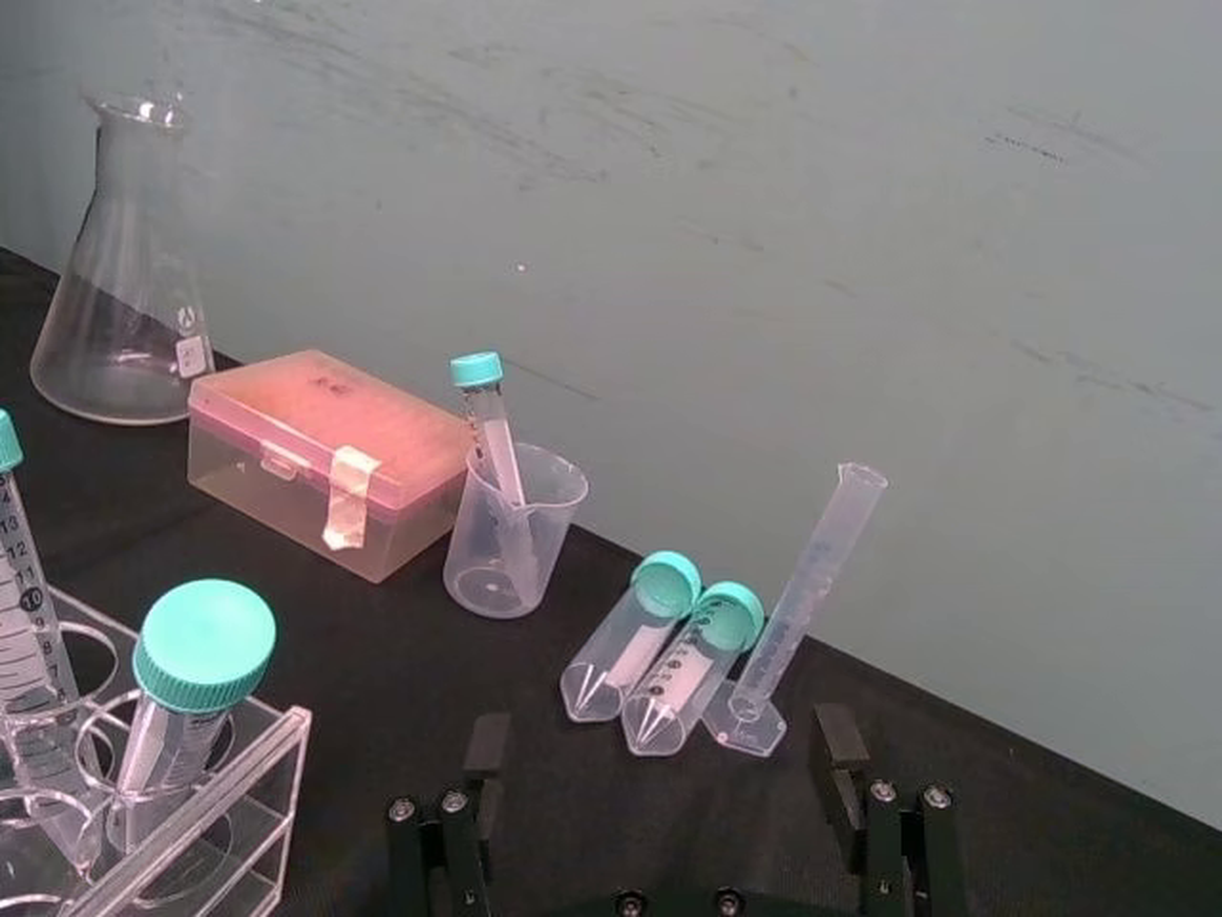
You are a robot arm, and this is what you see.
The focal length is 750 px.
Operator: Edge to edge, how wide is the test tube located at 617,654? (in centimeters)
Robot: 2.8 centimetres
